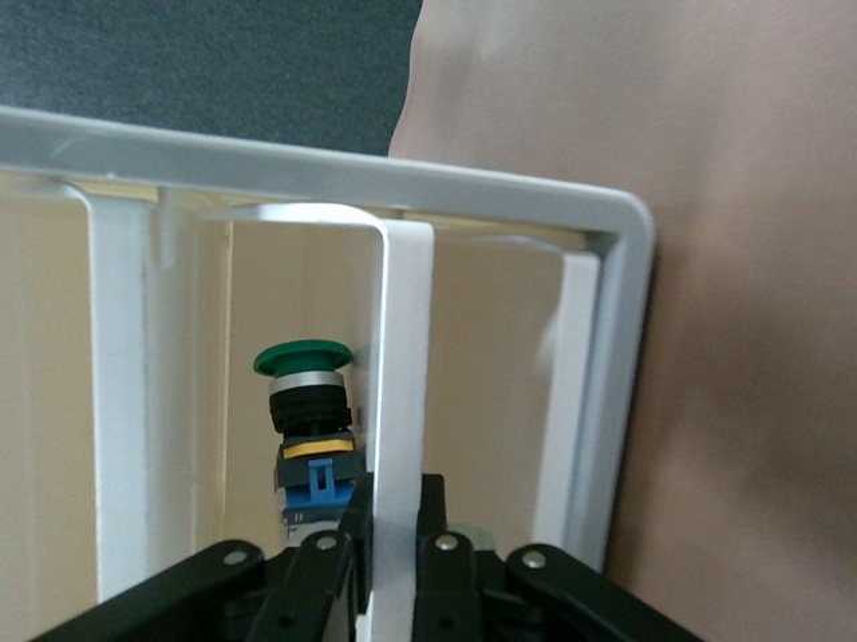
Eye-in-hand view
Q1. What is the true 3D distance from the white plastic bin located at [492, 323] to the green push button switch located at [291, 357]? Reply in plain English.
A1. The segment joining the white plastic bin located at [492, 323] and the green push button switch located at [291, 357] has a length of 4.0 in.

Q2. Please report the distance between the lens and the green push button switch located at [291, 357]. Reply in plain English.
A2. The estimated depth of the green push button switch located at [291, 357] from the camera is 7.8 in.

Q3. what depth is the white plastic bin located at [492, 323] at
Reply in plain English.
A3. In camera coordinates, the white plastic bin located at [492, 323] has a depth of 10.1 in.

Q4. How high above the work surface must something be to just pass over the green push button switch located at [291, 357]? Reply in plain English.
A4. Measured up from the work surface, the highest point of the green push button switch located at [291, 357] is at 4.8 in.

